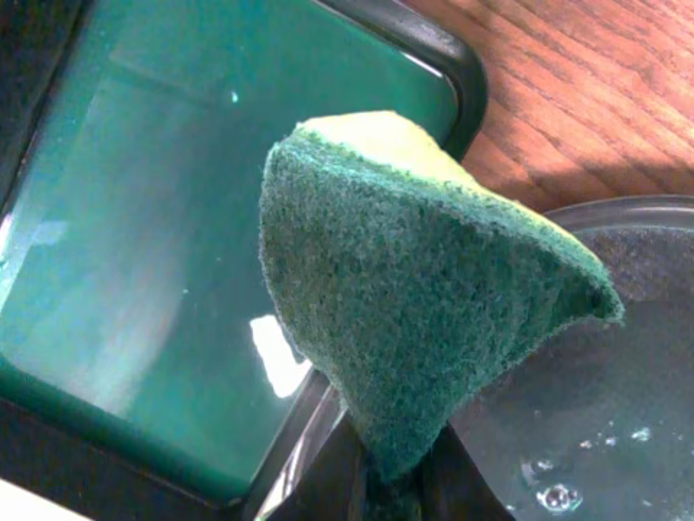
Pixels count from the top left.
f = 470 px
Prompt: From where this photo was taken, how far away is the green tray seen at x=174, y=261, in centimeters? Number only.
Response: 24.8

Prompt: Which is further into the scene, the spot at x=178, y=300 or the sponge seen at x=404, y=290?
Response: spot at x=178, y=300

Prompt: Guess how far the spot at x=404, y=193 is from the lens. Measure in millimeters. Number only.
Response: 69

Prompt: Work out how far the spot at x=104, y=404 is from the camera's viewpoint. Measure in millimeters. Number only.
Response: 266

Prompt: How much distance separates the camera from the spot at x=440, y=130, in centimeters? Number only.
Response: 22.2

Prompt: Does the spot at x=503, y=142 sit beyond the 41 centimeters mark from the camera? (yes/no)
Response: No

